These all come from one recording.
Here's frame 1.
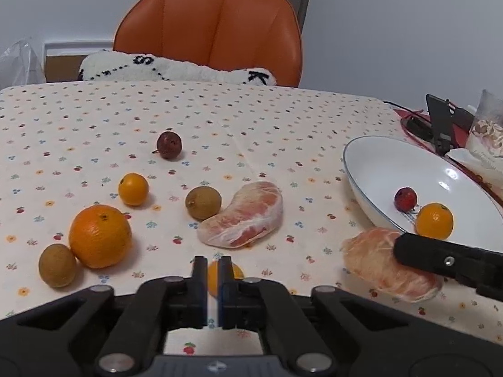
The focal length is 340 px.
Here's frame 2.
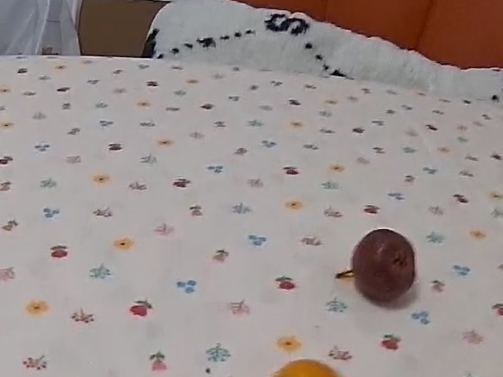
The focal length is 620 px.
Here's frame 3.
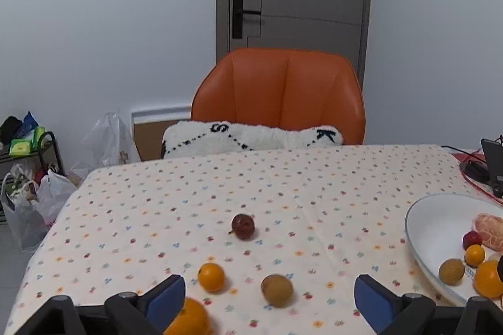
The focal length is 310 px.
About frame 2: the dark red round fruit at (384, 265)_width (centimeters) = 2.7
